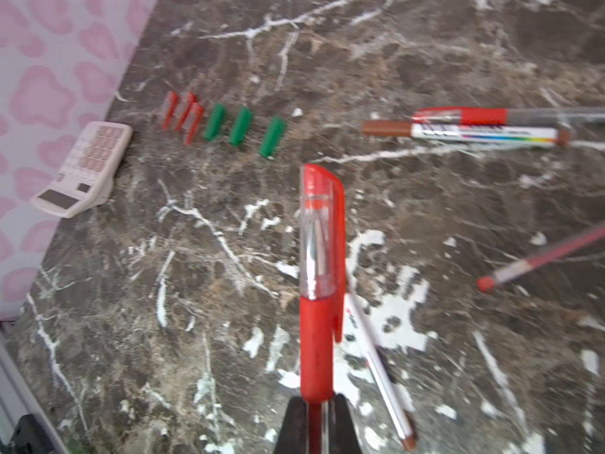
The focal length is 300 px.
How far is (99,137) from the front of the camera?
455 mm

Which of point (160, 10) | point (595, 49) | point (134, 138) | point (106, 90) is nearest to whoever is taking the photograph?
point (595, 49)

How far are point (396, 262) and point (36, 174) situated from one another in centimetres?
60.0

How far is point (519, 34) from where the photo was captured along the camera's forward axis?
223 millimetres

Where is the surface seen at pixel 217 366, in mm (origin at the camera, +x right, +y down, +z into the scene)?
(-79, 121, 289)

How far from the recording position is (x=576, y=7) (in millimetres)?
208

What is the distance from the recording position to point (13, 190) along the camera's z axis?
0.502m

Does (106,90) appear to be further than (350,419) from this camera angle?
Yes

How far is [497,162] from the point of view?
8.33 inches

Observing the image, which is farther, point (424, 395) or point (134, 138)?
point (134, 138)

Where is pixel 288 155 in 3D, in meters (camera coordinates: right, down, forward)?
(-0.014, -0.067, 0.303)

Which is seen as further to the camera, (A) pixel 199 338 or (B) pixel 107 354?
(B) pixel 107 354

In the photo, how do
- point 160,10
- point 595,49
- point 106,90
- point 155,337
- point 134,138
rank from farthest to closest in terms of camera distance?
1. point 106,90
2. point 160,10
3. point 134,138
4. point 155,337
5. point 595,49

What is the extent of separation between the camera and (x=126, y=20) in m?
0.554

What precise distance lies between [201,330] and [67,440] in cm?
22.4

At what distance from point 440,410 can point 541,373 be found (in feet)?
0.209

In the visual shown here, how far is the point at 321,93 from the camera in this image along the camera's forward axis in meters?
0.301

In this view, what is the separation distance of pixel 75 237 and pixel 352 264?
16.86 inches

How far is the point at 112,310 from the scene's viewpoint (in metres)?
0.379

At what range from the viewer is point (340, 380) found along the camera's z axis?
0.762 ft

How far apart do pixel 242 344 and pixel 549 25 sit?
345 millimetres

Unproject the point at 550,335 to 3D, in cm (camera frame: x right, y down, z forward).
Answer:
(15.0, 6.1, 17.9)

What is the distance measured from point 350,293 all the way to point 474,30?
0.227 meters
